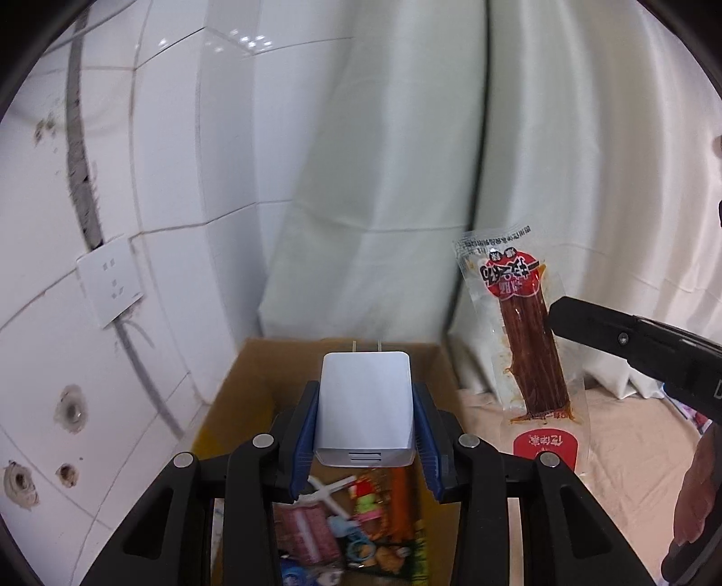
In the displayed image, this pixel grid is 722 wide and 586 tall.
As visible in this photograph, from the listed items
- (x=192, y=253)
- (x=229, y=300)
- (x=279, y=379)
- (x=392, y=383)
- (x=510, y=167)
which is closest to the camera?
(x=392, y=383)

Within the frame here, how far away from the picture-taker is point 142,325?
0.975ft

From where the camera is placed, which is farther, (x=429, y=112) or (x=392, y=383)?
(x=429, y=112)

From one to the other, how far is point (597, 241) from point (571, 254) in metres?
0.062

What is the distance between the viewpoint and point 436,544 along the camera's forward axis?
0.685 ft

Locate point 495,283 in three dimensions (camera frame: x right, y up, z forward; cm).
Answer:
(6.5, 1.5, 12.7)

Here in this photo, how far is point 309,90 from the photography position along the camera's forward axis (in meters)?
0.281

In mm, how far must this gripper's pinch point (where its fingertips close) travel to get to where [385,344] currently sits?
210

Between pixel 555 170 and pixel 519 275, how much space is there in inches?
10.03

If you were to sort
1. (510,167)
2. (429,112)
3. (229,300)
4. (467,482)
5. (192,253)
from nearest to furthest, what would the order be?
(467,482) < (429,112) < (510,167) < (192,253) < (229,300)

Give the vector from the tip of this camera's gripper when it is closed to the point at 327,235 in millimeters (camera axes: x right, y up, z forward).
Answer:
(-37, 112, 133)

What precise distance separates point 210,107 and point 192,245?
0.549 feet

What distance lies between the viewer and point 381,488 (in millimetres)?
308

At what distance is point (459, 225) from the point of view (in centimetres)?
28.5

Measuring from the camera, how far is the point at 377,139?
0.210 m

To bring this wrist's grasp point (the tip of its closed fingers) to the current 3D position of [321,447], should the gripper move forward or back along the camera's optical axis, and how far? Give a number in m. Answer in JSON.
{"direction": "back", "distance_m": 0.039}

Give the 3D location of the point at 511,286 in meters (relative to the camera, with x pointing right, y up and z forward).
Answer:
(0.071, 0.014, 0.122)

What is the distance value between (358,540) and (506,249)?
1.094 ft

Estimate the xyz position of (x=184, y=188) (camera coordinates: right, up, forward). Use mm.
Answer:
(-203, 141, 239)

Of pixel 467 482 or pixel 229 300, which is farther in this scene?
pixel 229 300

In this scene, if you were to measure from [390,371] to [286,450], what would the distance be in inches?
2.13

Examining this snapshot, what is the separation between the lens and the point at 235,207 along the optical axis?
314 millimetres

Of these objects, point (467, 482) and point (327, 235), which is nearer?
point (467, 482)

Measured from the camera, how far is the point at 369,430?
0.312 ft

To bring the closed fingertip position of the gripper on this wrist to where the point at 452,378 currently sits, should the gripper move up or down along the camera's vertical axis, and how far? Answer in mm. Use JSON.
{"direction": "down", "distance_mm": 37}

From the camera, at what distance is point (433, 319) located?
0.364 meters

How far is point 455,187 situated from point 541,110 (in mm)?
150
